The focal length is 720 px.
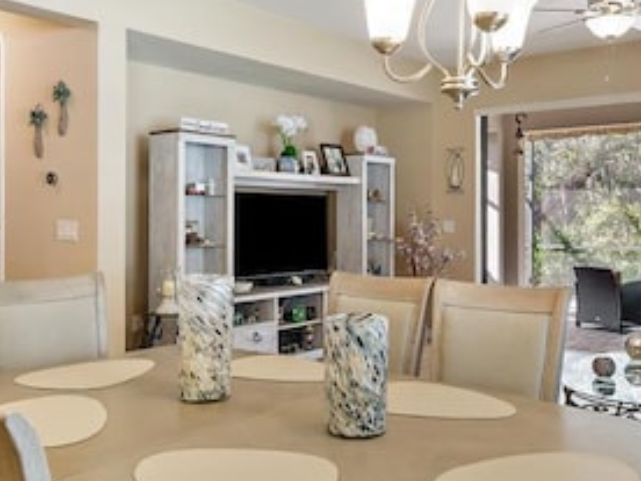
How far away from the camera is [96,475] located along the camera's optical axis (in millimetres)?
1447

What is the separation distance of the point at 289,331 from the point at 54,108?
2.57m

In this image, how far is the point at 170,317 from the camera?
4880mm

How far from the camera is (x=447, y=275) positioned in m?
7.10

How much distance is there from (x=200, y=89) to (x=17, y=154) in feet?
4.88

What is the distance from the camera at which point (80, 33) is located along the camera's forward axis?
4253 millimetres

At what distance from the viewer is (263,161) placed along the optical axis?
6.02m

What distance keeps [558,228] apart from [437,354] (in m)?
6.78

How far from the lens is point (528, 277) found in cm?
875

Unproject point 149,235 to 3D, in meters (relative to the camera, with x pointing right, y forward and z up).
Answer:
(-1.21, 5.18, 0.05)

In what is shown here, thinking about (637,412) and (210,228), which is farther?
(210,228)

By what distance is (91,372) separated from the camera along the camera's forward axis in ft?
7.52

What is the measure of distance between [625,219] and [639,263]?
0.53 m

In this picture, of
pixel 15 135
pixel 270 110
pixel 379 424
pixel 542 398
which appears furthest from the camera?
pixel 270 110

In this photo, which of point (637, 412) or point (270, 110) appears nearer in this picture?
point (637, 412)

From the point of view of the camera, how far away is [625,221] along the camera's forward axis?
8.20 meters

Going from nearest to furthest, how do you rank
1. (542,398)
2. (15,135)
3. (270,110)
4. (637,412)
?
1. (542,398)
2. (637,412)
3. (15,135)
4. (270,110)

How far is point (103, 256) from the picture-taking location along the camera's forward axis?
425 cm

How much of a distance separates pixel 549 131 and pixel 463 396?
7246mm

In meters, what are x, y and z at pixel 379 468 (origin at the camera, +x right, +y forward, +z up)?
(0.12, 1.46, -0.44)

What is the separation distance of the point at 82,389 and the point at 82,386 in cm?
3

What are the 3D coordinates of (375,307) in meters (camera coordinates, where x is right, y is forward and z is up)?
(0.20, 2.55, -0.23)
